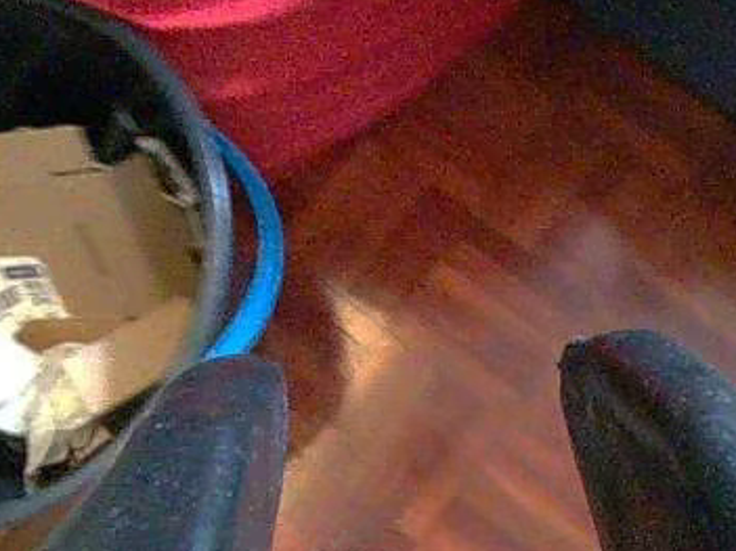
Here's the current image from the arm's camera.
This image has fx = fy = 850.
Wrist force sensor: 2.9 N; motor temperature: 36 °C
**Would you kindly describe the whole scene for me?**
The camera looks down past two dark gripper fingers at a reddish-brown wooden floor. On the left is a dark round bin with a blue band along its side, holding cardboard and crumpled packaging. Something bright red or pink is behind it, and a dark area fills the top right corner.

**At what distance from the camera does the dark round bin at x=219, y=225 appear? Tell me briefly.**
Looks like 16.2 inches.

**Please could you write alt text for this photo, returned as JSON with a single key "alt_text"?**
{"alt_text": "Blurry view past two dark gripper fingers of a round bin of cardboard waste on a wooden floor, with a bright red object behind it."}

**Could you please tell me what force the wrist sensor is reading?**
2.9 N

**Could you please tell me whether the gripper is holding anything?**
The gripper's two fingers are apart and nothing is held between them.

